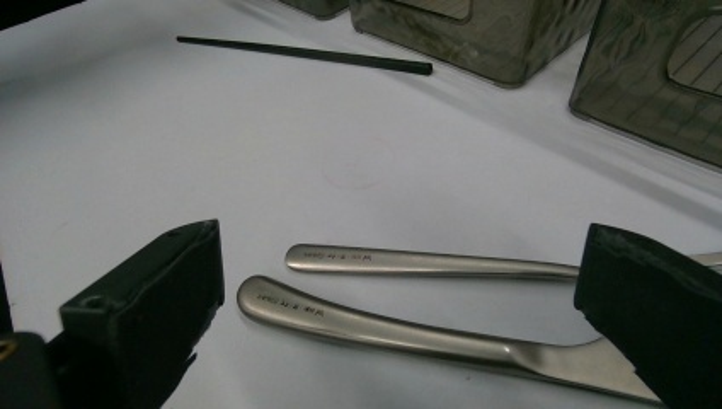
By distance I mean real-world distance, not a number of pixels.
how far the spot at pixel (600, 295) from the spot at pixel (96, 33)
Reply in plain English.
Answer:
It comes to 47.8 cm.
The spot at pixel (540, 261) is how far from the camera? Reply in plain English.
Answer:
I'd estimate 14.0 cm.
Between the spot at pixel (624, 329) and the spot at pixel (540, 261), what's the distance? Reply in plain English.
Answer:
Close to 6.6 cm.
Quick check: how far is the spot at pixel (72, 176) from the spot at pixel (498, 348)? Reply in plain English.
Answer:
I get 25.4 cm.
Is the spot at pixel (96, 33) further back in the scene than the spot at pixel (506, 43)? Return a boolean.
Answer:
true
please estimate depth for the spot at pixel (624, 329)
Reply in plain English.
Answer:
The camera is 7.5 cm from the spot at pixel (624, 329).
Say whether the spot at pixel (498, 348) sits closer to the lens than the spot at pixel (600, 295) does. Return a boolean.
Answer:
false
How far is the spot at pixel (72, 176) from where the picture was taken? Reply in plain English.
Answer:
22.5 cm, roughly.
